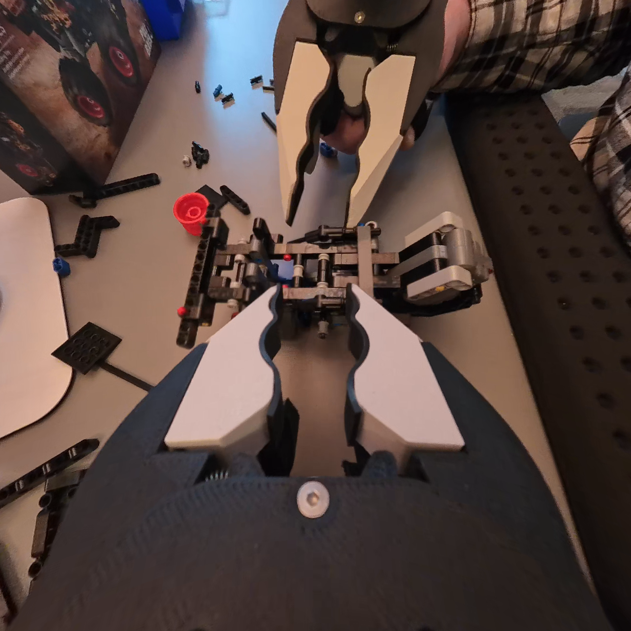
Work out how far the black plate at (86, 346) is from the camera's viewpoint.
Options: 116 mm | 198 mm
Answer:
198 mm
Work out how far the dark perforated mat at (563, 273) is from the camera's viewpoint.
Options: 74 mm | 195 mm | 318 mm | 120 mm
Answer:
195 mm
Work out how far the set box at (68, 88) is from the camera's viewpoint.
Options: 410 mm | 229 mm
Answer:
229 mm
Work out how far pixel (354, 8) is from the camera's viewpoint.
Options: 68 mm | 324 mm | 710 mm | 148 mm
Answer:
148 mm
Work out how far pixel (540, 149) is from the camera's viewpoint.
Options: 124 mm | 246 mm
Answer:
246 mm
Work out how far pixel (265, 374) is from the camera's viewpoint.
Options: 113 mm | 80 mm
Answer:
80 mm
